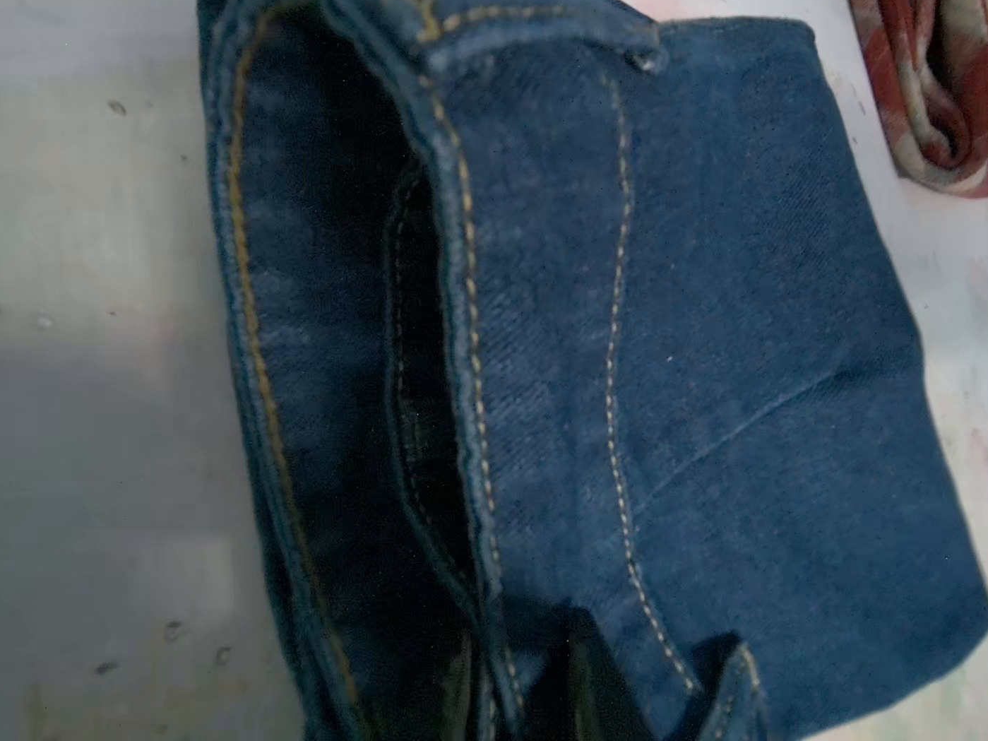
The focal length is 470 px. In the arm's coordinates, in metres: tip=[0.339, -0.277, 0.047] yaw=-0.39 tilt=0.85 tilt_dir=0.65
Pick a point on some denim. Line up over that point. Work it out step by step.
Denim: pixel (574, 342)
Where the gripper would land: (444, 595)
Offset right in the picture ≈ 0.001 m
Offset up in the picture ≈ 0.050 m
Picture right, in the arm's axes = (cos(yaw), sin(yaw)) = (cos(-0.39), sin(-0.39)) = (0.925, -0.380)
Picture up, in the arm's axes = (-sin(yaw), cos(yaw)) = (0.380, 0.925)
Move = offset right × picture right + offset up × picture up = 0.001 × (0.925, -0.380) + 0.050 × (0.380, 0.925) = (0.020, 0.046) m
Goal = tip + move = (0.339, -0.277) + (0.020, 0.046) = (0.359, -0.231) m
Length of the move = √(0.020² + 0.046²) = 0.050 m
Lined up before moving (within 0.02 m)? 0.050 ≥ 0.02, so no
